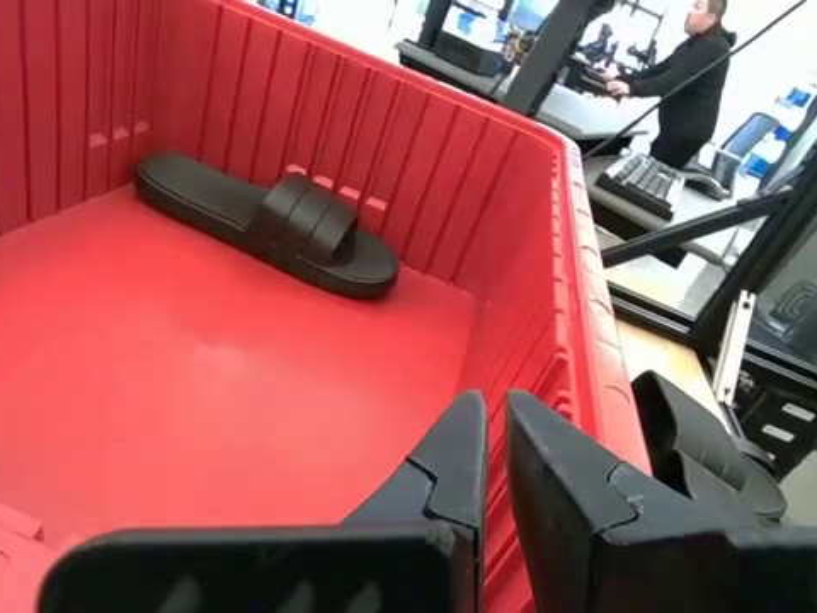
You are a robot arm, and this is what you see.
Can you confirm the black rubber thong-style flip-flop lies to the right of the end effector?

No.

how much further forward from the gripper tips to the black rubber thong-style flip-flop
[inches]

13.0 in.

